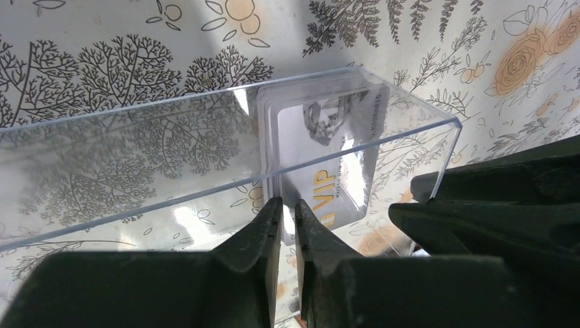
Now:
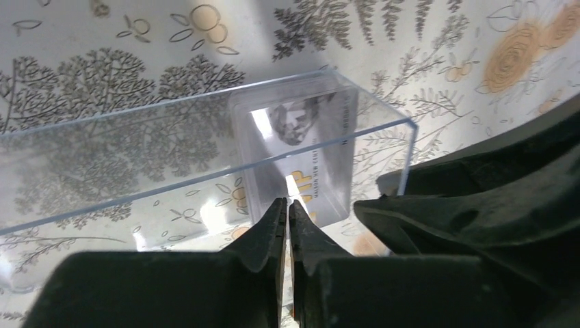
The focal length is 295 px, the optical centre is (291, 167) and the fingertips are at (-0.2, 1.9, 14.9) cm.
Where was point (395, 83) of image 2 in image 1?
[415, 82]
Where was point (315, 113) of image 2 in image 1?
[347, 111]
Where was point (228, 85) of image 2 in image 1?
[255, 80]
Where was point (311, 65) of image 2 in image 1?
[338, 62]
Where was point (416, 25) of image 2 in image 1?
[440, 25]
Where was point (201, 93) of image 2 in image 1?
[228, 87]
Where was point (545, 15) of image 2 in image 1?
[552, 21]
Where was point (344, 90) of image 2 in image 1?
[376, 88]
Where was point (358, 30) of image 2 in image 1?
[387, 27]
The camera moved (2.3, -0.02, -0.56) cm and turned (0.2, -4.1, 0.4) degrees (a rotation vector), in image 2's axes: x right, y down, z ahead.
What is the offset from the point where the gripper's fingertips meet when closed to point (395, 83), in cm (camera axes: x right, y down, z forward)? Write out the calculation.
Same point in image 1: (415, 82)
Lens distortion: small
With the camera's turn undone = (415, 82) rotated by (-0.2, 4.1, -0.4) degrees = (440, 79)
Parallax in x = 440 - 395 = 45 px
Pixels from centre = 440 - 291 = 149 px
Depth = (focal length * move right - pixels from centre * move ahead) / parallax = (295 * 2.3 - 149 * (-0.56)) / 45 = (678.5 - (-83.44)) / 45 = 761.94 / 45 = 16.9 cm
Right of the camera = (x - centre x) * depth / focal length = (395 - 291) * 16.9 / 295 = 6.0 cm
Down from the camera = (y - centre y) * depth / focal length = (83 - 167) * 16.9 / 295 = -4.8 cm
From the fingertips = (right, down, depth) - fingertips = (6.0, -4.8, 16.9) - (-0.2, 1.9, 14.9) = (6.2, -6.7, 2.0) cm
If I closed now, would that point be between the fingertips? no
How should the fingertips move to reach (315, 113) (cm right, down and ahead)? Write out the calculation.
Same point in image 1: (347, 111)
Lens distortion: small
With the camera's turn undone = (347, 111) rotated by (-0.2, 4.1, -0.4) degrees = (369, 111)
Parallax in x = 369 - 315 = 54 px
Pixels from centre = 369 - 291 = 78 px
Depth = (focal length * move right - pixels from centre * move ahead) / parallax = (295 * 2.3 - 78 * (-0.56)) / 54 = (678.5 - (-43.68)) / 54 = 722.18 / 54 = 13.4 cm
Right of the camera = (x - centre x) * depth / focal length = (315 - 291) * 13.4 / 295 = 1.1 cm
Down from the camera = (y - centre y) * depth / focal length = (113 - 167) * 13.4 / 295 = -2.5 cm
From the fingertips = (right, down, depth) - fingertips = (1.1, -2.5, 13.4) - (-0.2, 1.9, 14.9) = (1.3, -4.4, -1.5) cm
If I closed now, would that point be between the fingertips? no
